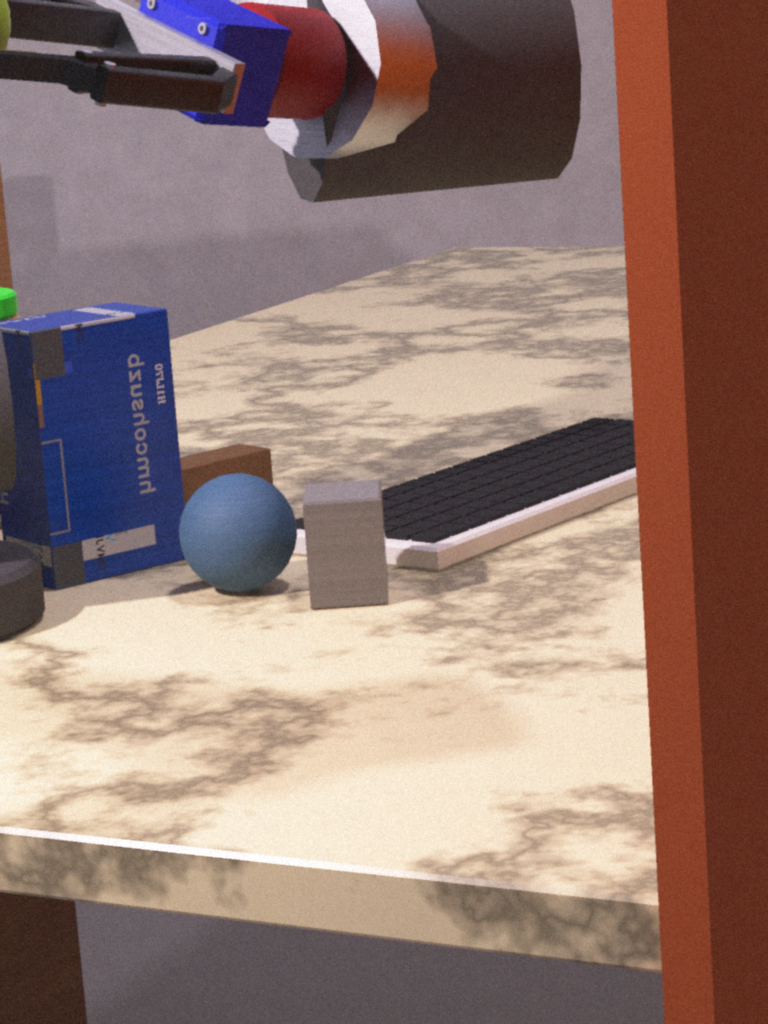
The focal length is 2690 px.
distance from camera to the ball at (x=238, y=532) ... 1.49 meters.
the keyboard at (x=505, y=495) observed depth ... 1.64 meters.
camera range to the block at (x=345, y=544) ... 1.46 meters.
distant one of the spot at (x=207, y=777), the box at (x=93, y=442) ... The box at (x=93, y=442).
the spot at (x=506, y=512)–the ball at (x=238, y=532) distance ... 0.19 meters.
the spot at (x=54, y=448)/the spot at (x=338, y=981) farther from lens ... The spot at (x=338, y=981).
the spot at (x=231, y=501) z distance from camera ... 1.49 meters.
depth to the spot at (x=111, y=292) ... 5.04 meters.
